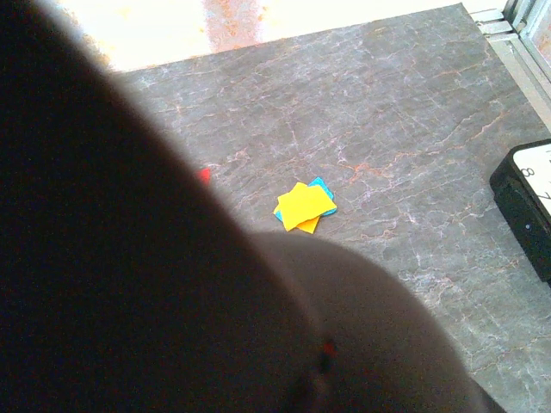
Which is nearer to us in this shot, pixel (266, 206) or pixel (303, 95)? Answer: Pixel (266, 206), by the look of it.
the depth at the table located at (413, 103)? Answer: Somewhere near 407 millimetres.
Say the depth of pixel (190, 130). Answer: I'd say 445 millimetres.
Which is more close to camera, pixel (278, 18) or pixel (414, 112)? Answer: Going with pixel (414, 112).
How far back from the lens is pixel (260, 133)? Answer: 422 millimetres or so.
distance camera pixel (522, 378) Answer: 254 millimetres, roughly.
